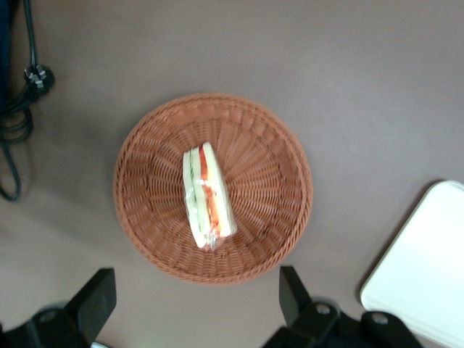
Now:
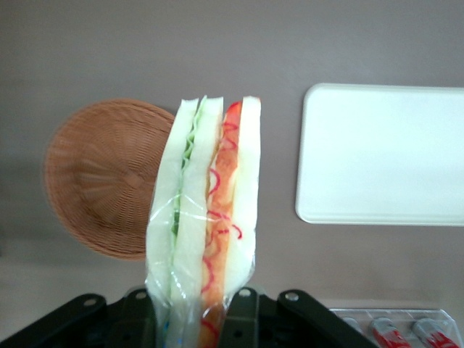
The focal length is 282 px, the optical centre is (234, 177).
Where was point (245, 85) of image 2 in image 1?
[378, 146]
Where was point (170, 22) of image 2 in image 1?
[338, 45]
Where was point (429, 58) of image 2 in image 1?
out of view
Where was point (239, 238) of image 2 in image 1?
moved
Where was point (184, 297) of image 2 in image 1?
moved
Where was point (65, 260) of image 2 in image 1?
[90, 237]
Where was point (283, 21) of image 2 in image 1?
[452, 101]
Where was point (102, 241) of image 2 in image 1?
[146, 239]
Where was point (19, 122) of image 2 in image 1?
[119, 70]
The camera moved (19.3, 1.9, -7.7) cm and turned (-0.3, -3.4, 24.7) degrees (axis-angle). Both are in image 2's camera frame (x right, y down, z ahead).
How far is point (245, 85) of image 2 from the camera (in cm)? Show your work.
In image 1: (378, 146)
Lens distortion: small
Corrected for the turn = (378, 146) rotated by (0.3, 3.4, -24.7) degrees = (372, 81)
Parallax in x = 372 - 245 = 127 px
Pixels from centre = 372 - 234 = 138 px
Depth = (focal length × move right - pixels from centre × move ahead) / parallax = (282 × 19.3 - 138 × (-7.7)) / 127 = (5442.6 - (-1062.6)) / 127 = 6505.2 / 127 = 51.2 cm
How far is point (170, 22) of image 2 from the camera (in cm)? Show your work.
In image 1: (338, 45)
Lens distortion: small
Corrected for the turn = (338, 45) rotated by (0.3, 3.4, -24.7) degrees = (290, 5)
Parallax in x = 290 - 170 = 120 px
Pixels from centre = 290 - 234 = 56 px
Depth = (focal length × move right - pixels from centre × move ahead) / parallax = (282 × 19.3 - 56 × (-7.7)) / 120 = (5442.6 - (-431.2)) / 120 = 5873.8 / 120 = 48.9 cm
